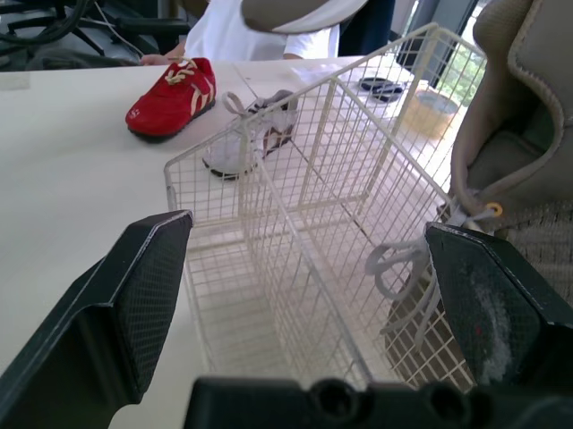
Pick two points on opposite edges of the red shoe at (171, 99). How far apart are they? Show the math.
Actual size ≈ 6.9 cm
Opposite edges: (158, 81), (188, 121)
Size in the image = √((188 - 158)² + (121 - 81)²) = 50 px
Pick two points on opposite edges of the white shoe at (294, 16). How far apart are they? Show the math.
Actual size ≈ 26.3 cm
Opposite edges: (243, 16), (349, 16)
Size in the image = 349 - 243 = 106 px
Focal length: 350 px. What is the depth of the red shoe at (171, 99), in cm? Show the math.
Depth = focal length × actual size / size in the image = 350 × 6.9 / 50 = 48.3 cm
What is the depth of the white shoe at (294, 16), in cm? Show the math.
Depth = focal length × actual size / size in the image = 350 × 26.3 / 106 = 86.8 cm
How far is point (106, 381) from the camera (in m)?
0.06
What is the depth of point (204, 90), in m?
0.51
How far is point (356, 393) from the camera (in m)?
0.05
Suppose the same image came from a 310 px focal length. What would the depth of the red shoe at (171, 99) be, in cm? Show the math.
Depth = focal length × actual size / size in the image = 310 × 6.9 / 50 = 42.8 cm
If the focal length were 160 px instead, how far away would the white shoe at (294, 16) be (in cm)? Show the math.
Depth = focal length × actual size / size in the image = 160 × 26.3 / 106 = 39.7 cm
